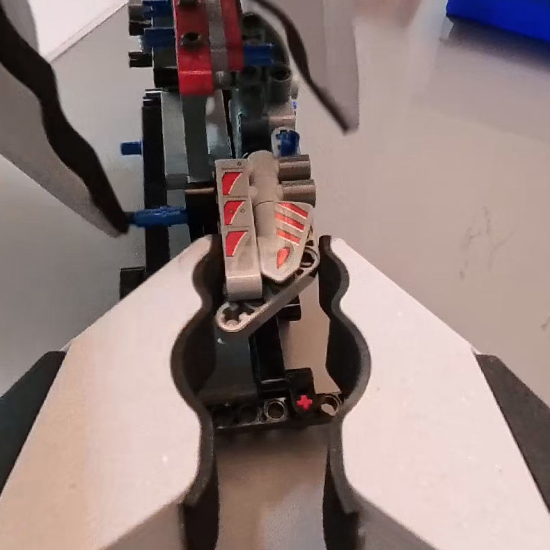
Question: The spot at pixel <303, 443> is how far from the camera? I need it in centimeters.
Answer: It's 17.5 cm away.

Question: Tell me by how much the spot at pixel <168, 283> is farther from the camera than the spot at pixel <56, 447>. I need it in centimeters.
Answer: Approximately 3.6 cm.

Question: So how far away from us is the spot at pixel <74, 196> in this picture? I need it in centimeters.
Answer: The camera is 14.7 cm from the spot at pixel <74, 196>.

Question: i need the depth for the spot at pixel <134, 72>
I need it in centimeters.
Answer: Around 27.8 cm.

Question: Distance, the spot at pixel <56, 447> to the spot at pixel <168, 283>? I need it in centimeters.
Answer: They're about 4.3 cm apart.

